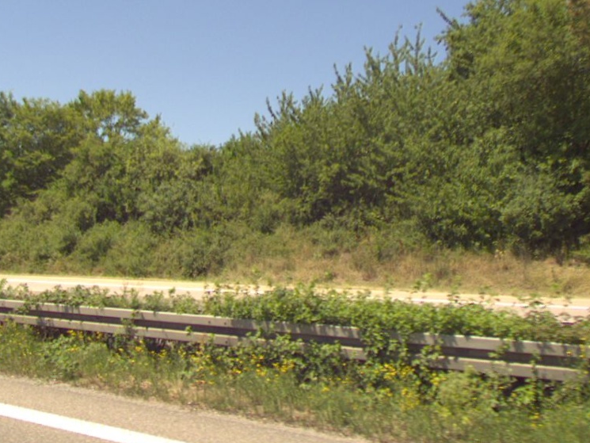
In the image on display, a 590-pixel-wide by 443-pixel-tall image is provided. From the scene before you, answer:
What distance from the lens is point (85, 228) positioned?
145ft

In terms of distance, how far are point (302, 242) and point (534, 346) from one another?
93.8ft

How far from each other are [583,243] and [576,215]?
1069 mm

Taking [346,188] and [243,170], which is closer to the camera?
[346,188]

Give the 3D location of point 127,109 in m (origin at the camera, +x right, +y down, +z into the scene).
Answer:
(-12.14, -7.80, 55.93)

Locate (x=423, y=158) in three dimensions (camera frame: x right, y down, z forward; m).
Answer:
(5.07, -2.46, 32.92)

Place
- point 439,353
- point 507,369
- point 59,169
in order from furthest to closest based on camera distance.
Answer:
1. point 59,169
2. point 439,353
3. point 507,369

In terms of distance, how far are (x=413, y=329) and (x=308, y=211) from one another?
28.6 meters

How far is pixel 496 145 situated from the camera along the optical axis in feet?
104

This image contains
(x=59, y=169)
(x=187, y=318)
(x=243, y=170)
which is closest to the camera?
(x=187, y=318)

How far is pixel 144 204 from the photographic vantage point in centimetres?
4034

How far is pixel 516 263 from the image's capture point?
2931 centimetres

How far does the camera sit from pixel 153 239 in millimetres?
39831

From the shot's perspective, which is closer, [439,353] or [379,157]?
[439,353]

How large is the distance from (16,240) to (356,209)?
21743 mm

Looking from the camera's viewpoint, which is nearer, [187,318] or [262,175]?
[187,318]

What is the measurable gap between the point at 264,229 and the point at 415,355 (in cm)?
2983

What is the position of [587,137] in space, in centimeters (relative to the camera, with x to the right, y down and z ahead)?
(1001, -284, 2899)

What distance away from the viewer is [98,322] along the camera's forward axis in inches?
377

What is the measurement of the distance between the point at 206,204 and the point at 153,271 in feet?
14.2

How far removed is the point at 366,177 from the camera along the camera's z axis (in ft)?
114

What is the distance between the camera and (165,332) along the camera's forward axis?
881cm

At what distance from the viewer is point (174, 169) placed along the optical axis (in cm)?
4199
